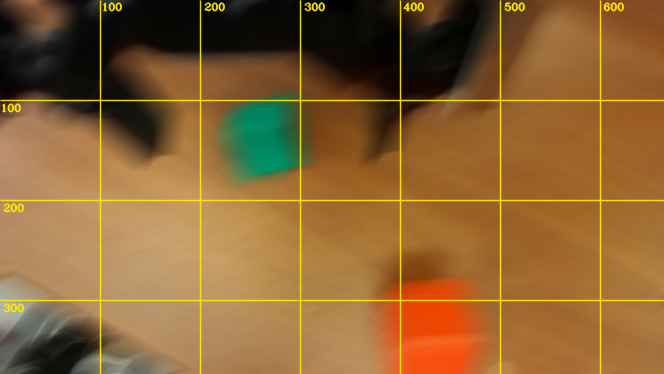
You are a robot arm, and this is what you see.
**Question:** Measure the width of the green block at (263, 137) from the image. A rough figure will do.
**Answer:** 31 mm

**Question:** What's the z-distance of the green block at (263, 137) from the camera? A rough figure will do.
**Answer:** 179 mm

